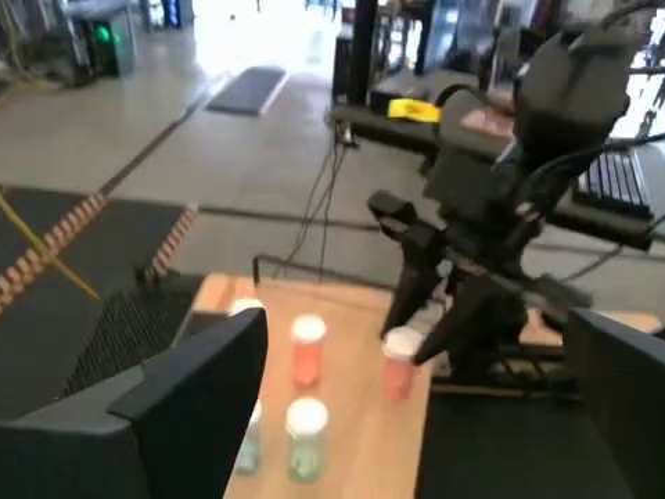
How far back from the lens is the shelf seen at column 369, row 445? Give it in metres. Just the number.

0.340

Depth to the red bottle seen at column 402, row 368, please. Give it in metres. Just the number.

0.330

Work out how far the spot at pixel column 621, row 402 is from the camera's viewpoint. Give it in metres. Just the number.

0.079

i need the depth for the spot at pixel column 18, row 376
Give it in metres. Just the number.

1.519

